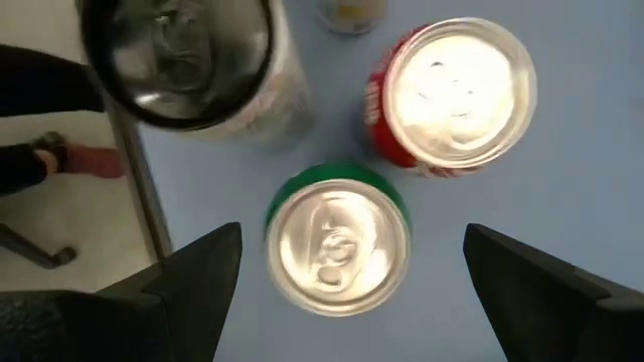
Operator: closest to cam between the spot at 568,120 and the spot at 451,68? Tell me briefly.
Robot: The spot at 451,68, by the look of it.
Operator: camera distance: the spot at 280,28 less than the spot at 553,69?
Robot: Yes.
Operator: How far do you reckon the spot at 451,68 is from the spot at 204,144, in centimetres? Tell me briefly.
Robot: I'd say 18.8 centimetres.
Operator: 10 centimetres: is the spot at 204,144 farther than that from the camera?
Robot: Yes.
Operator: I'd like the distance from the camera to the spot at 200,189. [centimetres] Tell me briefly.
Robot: Its depth is about 24.8 centimetres.
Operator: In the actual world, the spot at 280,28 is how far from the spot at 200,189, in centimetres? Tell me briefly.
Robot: My estimate is 18.6 centimetres.
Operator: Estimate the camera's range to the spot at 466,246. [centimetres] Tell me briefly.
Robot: Approximately 10.4 centimetres.
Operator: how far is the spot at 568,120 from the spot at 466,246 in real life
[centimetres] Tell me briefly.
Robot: Best guess: 19.8 centimetres.
